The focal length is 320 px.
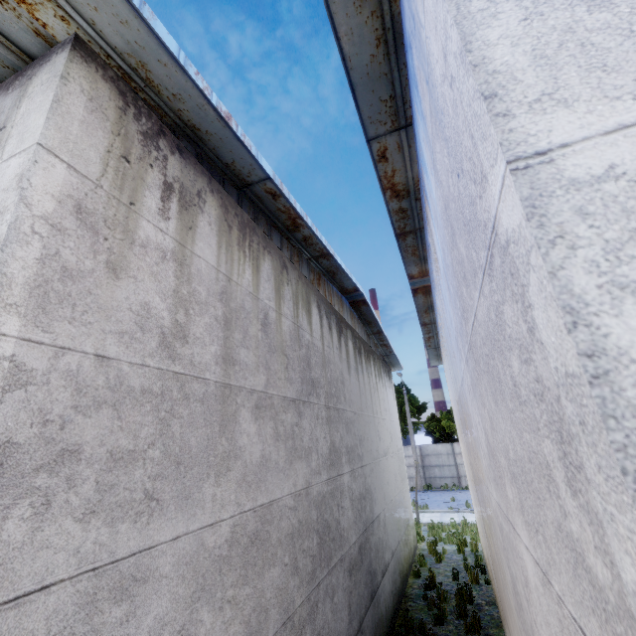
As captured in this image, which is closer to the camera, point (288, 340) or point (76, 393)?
point (76, 393)

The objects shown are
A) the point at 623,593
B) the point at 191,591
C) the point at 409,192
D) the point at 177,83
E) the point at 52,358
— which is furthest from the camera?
the point at 409,192

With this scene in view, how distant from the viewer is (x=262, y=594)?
3582mm

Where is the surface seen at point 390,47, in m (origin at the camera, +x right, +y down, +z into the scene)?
(0.70, -2.62, 3.08)

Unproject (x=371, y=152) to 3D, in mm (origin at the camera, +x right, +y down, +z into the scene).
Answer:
(727, -2262, 4348)

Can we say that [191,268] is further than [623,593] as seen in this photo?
Yes

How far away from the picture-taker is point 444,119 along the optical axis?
1729mm

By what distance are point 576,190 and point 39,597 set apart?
10.1 ft

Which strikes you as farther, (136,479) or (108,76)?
(108,76)

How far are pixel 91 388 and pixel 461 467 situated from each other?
32.6 metres

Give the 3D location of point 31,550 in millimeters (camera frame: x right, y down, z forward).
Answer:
(-1609, 1303, 1785)

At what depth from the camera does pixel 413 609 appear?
907cm

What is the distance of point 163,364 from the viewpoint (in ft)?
9.50

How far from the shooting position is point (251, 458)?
3.88 metres

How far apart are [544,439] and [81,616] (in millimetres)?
2768

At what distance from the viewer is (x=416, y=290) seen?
389 inches

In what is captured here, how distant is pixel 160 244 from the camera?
3.14 meters

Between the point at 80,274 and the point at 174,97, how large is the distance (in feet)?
7.34

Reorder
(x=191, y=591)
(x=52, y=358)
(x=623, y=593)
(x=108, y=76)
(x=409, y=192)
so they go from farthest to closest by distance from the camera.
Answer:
(x=409, y=192)
(x=108, y=76)
(x=191, y=591)
(x=52, y=358)
(x=623, y=593)

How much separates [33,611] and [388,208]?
599 cm

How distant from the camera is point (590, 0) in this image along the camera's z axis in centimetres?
97

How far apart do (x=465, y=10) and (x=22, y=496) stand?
10.2ft

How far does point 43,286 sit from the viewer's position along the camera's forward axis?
210 centimetres
